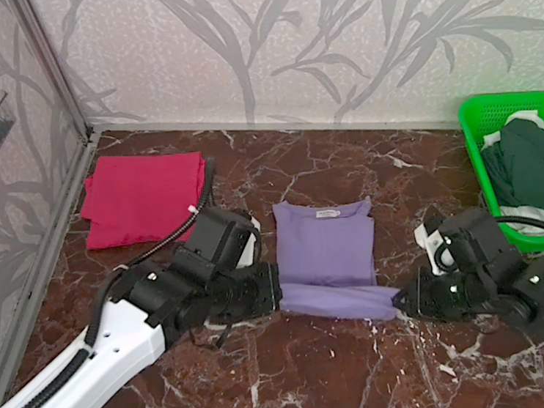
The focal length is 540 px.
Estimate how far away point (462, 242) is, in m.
0.638
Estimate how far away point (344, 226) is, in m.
1.058
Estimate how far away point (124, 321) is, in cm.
50.9
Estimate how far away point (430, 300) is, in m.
0.711
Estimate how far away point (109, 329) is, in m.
0.500
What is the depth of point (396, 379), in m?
0.879
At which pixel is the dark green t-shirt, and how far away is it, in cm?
(528, 160), 102.4 cm
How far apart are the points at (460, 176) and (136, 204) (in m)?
0.676
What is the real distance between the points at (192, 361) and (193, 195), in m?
0.334
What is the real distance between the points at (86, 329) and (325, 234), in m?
0.588
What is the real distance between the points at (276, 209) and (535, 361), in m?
0.535
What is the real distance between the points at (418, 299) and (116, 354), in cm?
37.9
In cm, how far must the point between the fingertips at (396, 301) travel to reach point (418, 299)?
10.9
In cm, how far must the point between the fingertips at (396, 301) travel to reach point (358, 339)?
15.1
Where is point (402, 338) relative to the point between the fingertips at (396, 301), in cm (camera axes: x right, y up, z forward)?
2.8, -9.0, 11.8
